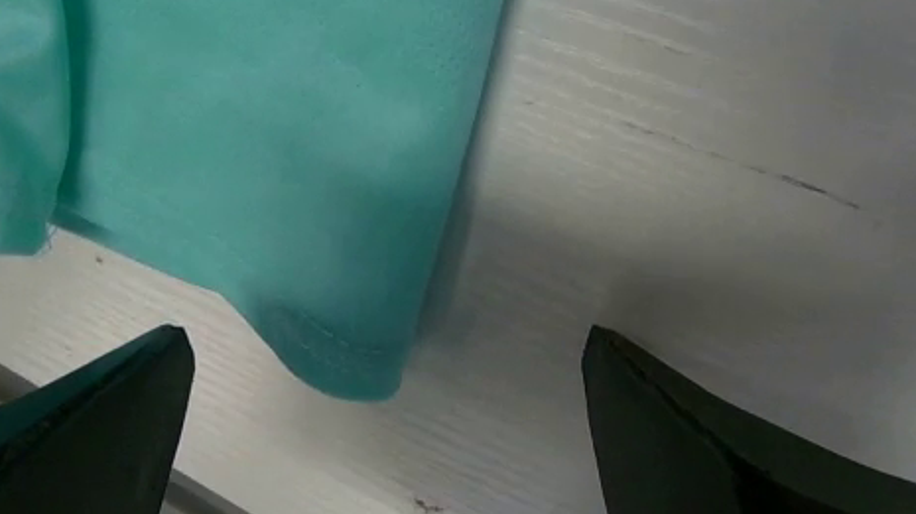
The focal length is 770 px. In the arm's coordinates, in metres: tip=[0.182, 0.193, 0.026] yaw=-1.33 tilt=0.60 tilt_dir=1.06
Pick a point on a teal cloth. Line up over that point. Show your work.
Teal cloth: pixel (172, 18)
Going straight down, the gripper lands at: (417, 312)
Offset right in the picture ≈ -0.058 m
Offset up in the picture ≈ 0.053 m
Picture right, in the arm's axes = (cos(yaw), sin(yaw)) = (cos(-1.33), sin(-1.33)) = (0.238, -0.971)
Picture up, in the arm's axes = (-sin(yaw), cos(yaw)) = (0.971, 0.238)
Move = offset right · picture right + offset up · picture up = -0.058 · (0.238, -0.971) + 0.053 · (0.971, 0.238) = (0.038, 0.069) m
New position = tip + move = (0.182, 0.193) + (0.038, 0.069) = (0.220, 0.262) m
Length of the move = √(0.038² + 0.069²) = 0.079 m
Lined up before the move (within 0.02 m)? 0.079 ≥ 0.02, so no
